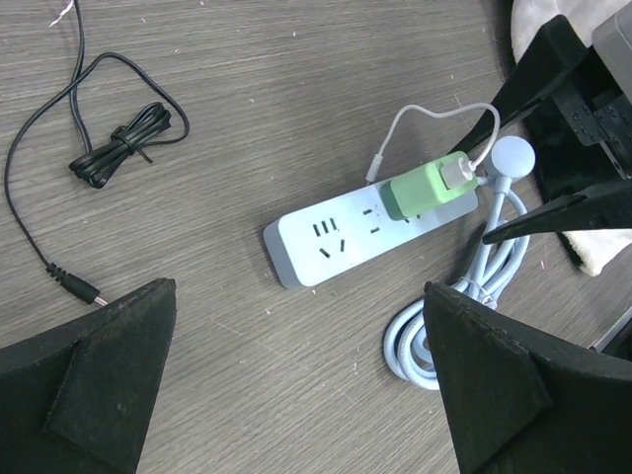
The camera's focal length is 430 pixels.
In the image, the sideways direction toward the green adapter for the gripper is right.
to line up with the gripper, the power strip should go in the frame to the left.
